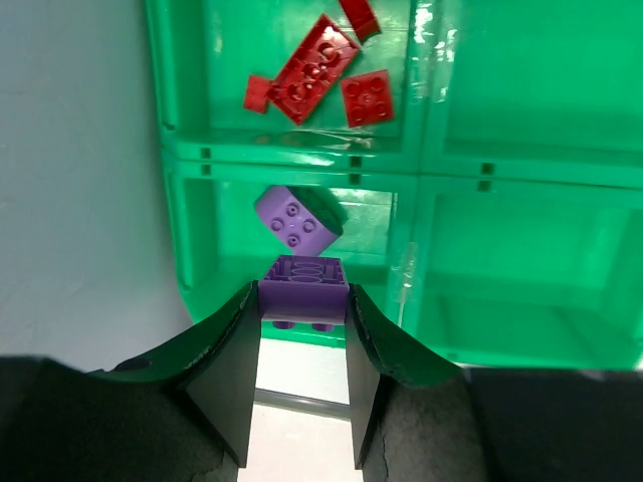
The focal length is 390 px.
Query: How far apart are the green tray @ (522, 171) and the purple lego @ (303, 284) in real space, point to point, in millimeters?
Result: About 142 mm.
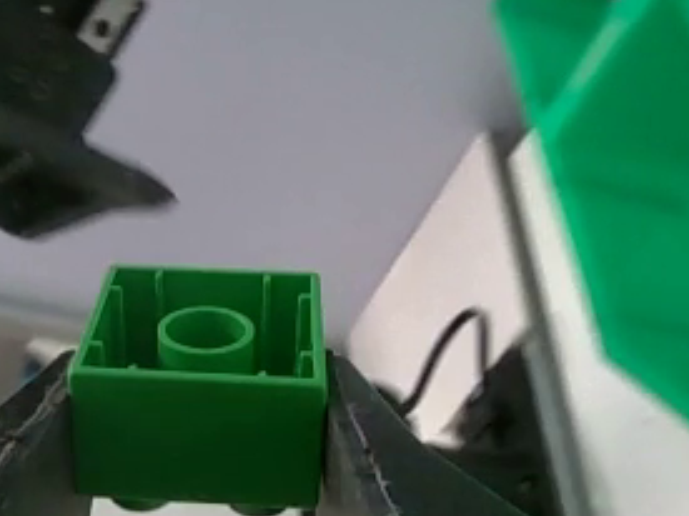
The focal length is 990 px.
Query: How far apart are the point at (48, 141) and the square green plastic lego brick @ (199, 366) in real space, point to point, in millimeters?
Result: About 119 mm.
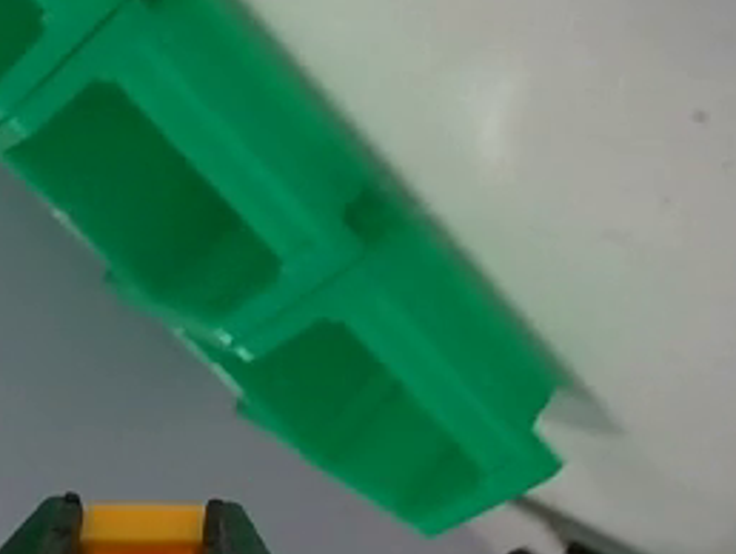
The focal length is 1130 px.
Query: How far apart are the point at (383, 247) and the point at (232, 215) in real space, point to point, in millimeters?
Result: About 160 mm.
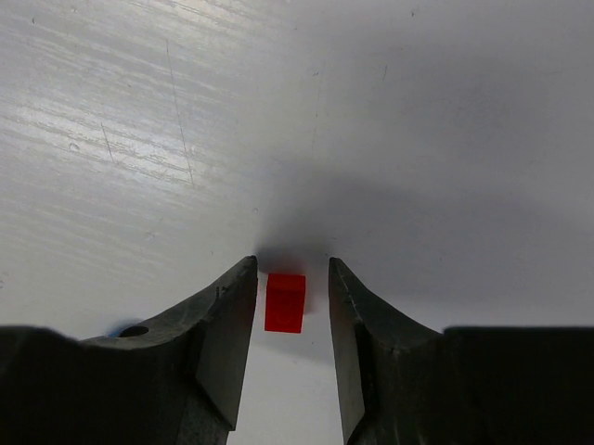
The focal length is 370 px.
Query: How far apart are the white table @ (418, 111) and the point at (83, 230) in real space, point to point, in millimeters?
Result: About 138 mm.
